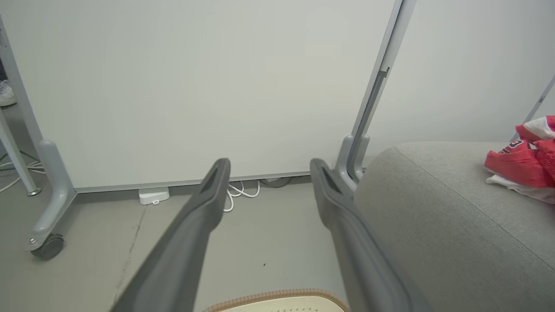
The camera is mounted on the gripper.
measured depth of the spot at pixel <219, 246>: 60.4 centimeters.
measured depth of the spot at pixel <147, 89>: 53.9 centimeters.
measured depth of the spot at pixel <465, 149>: 53.4 centimeters.
